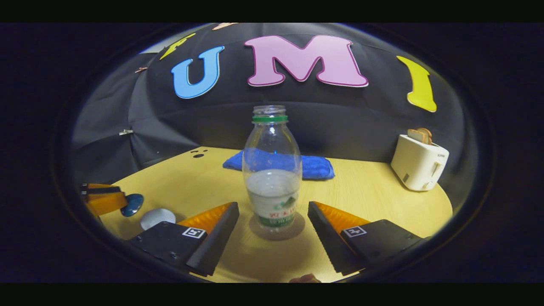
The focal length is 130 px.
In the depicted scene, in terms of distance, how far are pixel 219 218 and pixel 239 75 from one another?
1.537 ft

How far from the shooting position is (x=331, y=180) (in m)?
0.312

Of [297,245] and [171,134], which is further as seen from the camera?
[171,134]

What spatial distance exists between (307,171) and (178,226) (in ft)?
1.064

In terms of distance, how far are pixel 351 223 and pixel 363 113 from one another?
1.307 ft

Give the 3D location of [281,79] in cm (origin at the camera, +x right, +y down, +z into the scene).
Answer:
(2.9, -29.6, 31.5)

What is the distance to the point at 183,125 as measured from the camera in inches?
21.33

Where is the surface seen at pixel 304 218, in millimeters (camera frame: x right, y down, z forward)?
(58, 113, 205)

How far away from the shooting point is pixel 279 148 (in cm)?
12.7

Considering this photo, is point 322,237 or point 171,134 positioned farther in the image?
point 171,134

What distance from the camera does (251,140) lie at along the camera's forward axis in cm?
13.2

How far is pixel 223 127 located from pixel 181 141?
31.3cm

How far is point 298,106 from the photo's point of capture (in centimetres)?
36.8

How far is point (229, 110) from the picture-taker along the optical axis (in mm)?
437

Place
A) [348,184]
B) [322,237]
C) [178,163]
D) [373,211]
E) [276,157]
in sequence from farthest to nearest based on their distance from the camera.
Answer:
[178,163] > [348,184] > [373,211] > [276,157] > [322,237]

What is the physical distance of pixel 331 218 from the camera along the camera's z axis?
97 mm

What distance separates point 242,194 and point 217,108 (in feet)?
1.319

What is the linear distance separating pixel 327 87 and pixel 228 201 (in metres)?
0.437

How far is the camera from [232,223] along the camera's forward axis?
116 mm

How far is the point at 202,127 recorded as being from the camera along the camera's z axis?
52.6cm

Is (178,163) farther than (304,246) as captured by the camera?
Yes

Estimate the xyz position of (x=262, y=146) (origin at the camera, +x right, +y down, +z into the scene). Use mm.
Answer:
(-10, -19, 127)

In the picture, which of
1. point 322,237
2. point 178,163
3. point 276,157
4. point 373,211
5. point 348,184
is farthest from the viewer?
point 178,163
